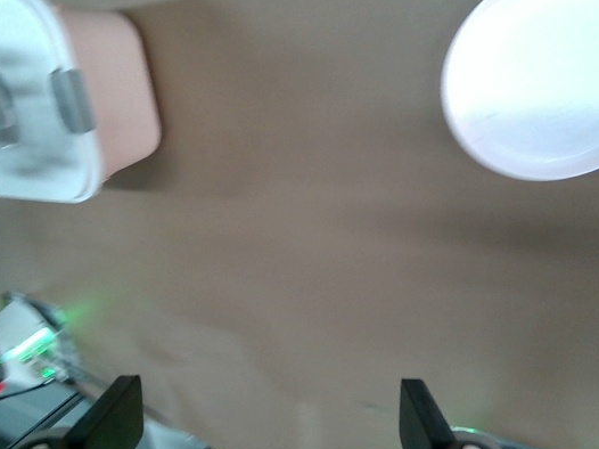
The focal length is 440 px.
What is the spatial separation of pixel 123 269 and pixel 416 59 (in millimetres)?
615

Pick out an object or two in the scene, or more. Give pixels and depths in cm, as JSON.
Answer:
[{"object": "pink plate", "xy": [559, 66], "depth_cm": 38.7}]

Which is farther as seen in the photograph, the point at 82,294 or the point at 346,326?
the point at 82,294

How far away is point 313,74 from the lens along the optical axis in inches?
19.68

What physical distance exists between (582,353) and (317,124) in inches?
15.55

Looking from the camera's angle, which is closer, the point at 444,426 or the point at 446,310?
the point at 444,426

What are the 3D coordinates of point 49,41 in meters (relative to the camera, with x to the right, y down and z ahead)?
(-0.257, -0.188, 0.454)

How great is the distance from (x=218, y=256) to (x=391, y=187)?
30.1 centimetres

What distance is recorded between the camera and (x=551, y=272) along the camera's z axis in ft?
1.52

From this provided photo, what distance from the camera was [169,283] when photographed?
75.6 centimetres

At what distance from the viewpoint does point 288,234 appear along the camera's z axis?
1.973ft

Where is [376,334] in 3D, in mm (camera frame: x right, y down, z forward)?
(105, 150, 598)

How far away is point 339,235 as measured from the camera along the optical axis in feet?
1.85

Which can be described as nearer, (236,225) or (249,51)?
(249,51)

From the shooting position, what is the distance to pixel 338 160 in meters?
0.53

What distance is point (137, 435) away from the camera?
14.4 centimetres

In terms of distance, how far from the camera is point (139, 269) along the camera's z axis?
0.78 m

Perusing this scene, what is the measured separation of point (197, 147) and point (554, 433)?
0.59m
